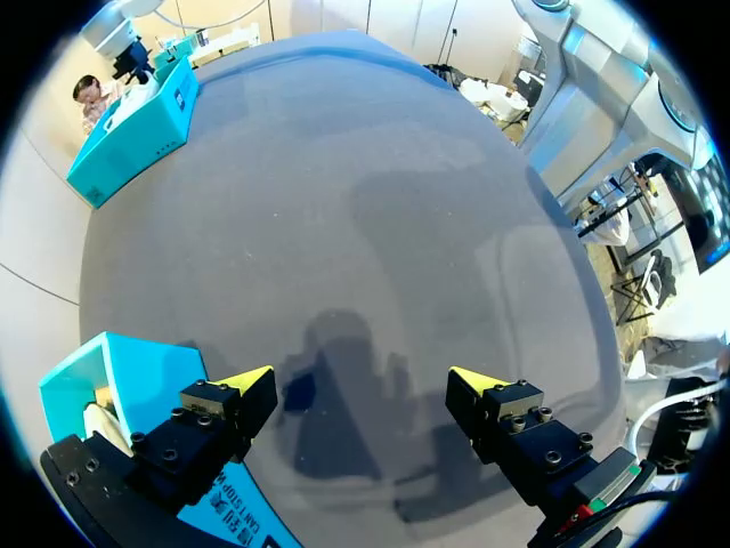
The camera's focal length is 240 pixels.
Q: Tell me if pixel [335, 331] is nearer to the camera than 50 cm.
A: Yes.
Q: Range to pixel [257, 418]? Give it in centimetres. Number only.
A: 8
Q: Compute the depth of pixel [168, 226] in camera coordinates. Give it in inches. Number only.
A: 11
